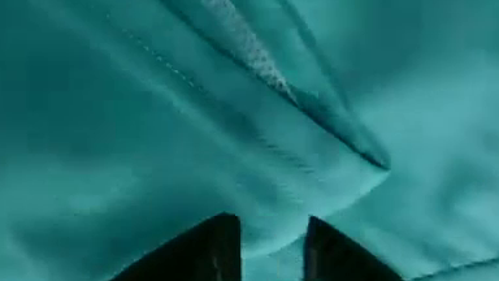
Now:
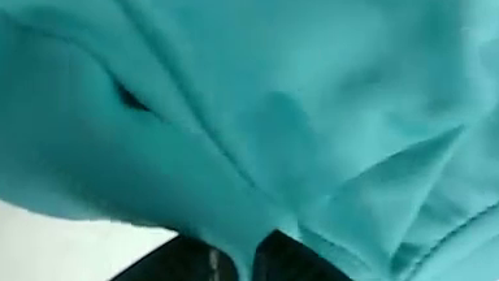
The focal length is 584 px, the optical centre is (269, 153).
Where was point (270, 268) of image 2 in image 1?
on the gripper
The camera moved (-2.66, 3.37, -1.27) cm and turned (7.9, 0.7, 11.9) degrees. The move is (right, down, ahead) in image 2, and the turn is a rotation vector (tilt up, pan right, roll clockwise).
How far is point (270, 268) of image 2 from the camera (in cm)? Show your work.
Same point in image 1: it moves with the camera, so can't triangulate
Depth ~ 11.9 cm
